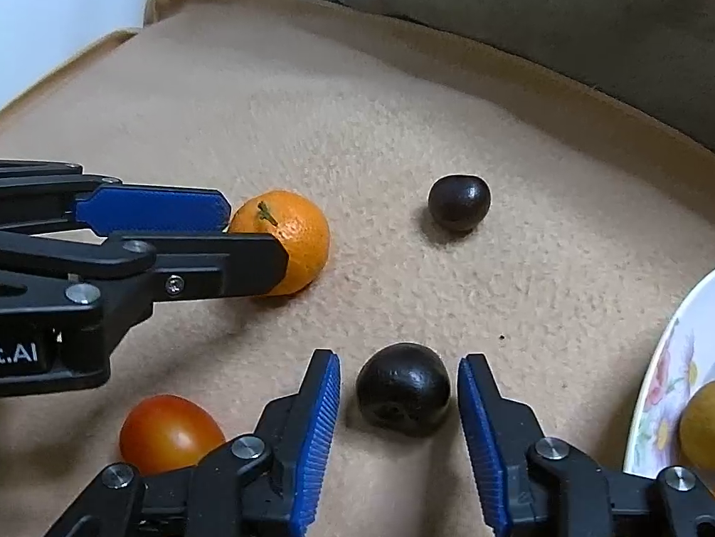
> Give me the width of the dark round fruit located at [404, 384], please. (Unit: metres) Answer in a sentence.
A grasp on the dark round fruit located at [404, 384] requires a jaw opening of about 0.026 metres.
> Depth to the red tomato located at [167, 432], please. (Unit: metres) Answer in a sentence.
The red tomato located at [167, 432] has a depth from the camera of 0.100 metres.
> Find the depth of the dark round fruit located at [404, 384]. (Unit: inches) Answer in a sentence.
The dark round fruit located at [404, 384] lies at roughly 4.5 inches from the camera.
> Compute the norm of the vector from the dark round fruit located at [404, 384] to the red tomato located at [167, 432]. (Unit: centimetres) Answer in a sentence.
The distance separating the dark round fruit located at [404, 384] and the red tomato located at [167, 432] is roughly 6.7 centimetres.
